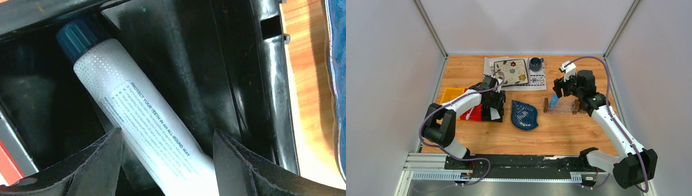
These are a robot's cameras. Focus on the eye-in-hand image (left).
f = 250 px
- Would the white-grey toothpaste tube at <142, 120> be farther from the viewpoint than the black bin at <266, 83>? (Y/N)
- Y
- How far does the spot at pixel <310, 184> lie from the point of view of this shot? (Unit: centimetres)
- About 7.2 cm
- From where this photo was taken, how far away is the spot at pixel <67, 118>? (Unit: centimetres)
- About 14.1 cm
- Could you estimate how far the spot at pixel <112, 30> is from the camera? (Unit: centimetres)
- About 16.1 cm
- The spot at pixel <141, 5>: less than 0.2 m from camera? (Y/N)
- Y
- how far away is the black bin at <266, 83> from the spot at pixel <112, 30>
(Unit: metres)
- About 0.105 m
